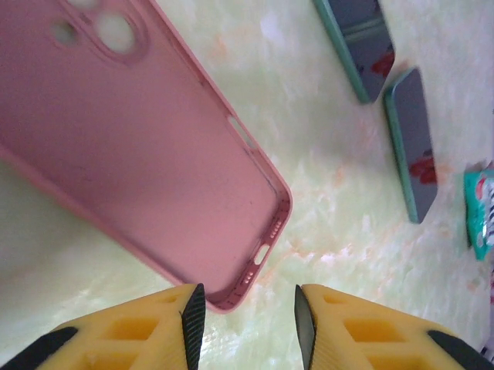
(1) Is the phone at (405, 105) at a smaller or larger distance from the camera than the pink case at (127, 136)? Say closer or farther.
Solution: farther
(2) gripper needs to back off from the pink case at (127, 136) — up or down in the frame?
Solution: down
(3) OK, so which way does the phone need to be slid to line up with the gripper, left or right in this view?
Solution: left
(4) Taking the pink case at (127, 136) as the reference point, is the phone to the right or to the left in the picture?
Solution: right
